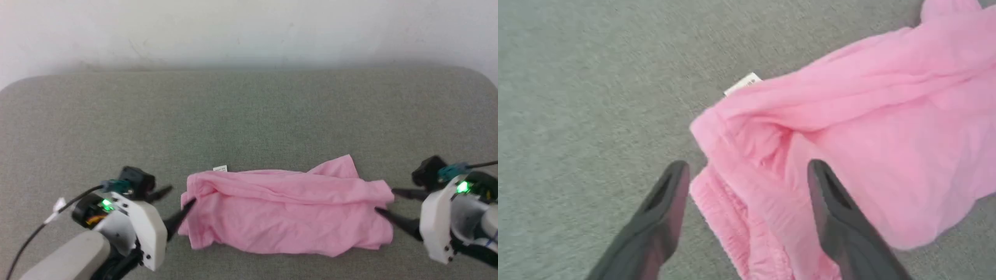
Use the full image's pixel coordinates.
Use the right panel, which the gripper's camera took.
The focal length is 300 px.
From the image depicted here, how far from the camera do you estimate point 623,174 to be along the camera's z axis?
18.6 cm

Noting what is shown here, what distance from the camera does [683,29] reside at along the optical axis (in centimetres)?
24.0

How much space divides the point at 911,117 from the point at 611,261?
0.20 meters

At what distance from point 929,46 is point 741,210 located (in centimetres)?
17.9

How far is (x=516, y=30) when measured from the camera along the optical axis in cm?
23.3

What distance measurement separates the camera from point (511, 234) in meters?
0.17

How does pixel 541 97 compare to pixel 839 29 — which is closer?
pixel 541 97

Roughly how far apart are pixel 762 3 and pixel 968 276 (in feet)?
0.86

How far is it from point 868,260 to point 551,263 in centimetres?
17.1

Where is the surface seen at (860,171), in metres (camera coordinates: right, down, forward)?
(0.067, 0.019, 0.177)

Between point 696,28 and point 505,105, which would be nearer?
point 505,105

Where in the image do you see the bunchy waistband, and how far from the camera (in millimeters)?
[737,231], 164 millimeters

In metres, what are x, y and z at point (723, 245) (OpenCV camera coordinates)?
(-0.013, 0.056, 0.164)

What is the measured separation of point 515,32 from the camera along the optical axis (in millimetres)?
232

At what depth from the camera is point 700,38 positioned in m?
0.24

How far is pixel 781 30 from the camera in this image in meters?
0.25

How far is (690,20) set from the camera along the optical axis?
0.802 feet
